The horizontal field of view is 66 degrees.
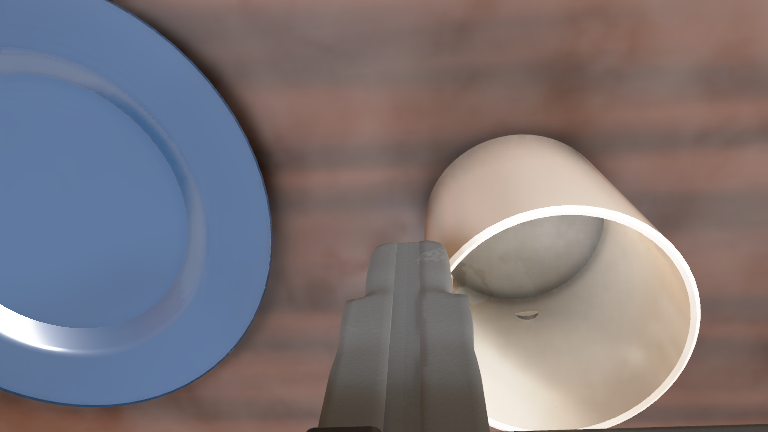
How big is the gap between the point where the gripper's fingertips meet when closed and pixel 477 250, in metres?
0.126

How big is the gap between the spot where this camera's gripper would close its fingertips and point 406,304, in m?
0.034

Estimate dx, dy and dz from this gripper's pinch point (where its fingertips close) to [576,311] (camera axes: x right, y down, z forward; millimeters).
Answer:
(79, 27, 103)

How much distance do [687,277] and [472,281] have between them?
0.118m

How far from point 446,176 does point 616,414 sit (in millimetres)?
115

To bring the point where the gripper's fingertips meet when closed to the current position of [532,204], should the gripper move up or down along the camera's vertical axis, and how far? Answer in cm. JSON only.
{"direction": "up", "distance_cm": 2.0}

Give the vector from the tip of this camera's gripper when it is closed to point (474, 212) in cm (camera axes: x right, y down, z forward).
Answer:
(2.3, -1.7, 3.7)

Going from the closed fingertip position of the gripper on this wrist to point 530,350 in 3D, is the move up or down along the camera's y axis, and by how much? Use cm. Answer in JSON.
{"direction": "down", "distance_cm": 4.2}

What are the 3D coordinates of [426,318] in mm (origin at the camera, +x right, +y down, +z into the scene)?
(9, 21, 121)

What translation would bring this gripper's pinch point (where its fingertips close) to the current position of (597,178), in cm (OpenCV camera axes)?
(7.0, -3.0, 5.3)

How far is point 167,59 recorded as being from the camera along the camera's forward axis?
0.813 feet

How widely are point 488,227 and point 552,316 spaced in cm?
10.9

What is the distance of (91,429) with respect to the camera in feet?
1.142

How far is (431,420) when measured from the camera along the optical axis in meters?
0.094

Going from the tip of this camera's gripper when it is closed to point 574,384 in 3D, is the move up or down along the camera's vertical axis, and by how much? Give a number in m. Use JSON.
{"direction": "down", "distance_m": 0.050}

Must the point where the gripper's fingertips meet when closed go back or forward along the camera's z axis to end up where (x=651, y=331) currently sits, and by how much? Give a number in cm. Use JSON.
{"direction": "forward", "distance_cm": 5.5}

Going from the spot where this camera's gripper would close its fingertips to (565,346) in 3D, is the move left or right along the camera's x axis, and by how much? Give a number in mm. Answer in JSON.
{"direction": "right", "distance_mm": 70}

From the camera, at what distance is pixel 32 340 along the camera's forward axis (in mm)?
312

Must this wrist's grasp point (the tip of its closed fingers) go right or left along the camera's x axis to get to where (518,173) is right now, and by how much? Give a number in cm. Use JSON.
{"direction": "right", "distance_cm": 4.1}

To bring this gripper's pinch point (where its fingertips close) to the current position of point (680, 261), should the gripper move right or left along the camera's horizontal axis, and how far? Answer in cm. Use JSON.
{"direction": "right", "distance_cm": 8.4}
